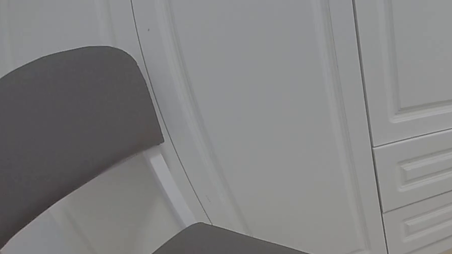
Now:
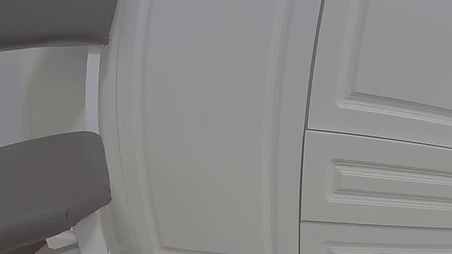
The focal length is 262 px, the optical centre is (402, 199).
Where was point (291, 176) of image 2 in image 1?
[368, 185]
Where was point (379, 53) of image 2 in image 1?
[411, 72]
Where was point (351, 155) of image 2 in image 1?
[408, 154]
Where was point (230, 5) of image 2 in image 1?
[276, 68]
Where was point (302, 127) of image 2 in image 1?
[369, 146]
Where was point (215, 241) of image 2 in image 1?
[319, 253]
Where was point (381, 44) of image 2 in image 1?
[411, 65]
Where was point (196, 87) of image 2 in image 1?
[270, 146]
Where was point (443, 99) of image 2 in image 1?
out of view
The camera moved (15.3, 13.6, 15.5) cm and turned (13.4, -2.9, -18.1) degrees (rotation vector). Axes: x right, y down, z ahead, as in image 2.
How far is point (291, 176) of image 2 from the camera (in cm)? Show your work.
In image 1: (368, 185)
Lens distortion: too large to triangulate
Depth by eye ≈ 47.7 cm
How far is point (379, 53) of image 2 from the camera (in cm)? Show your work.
In image 1: (411, 72)
Lens distortion: too large to triangulate
Depth by eye ≈ 42.9 cm
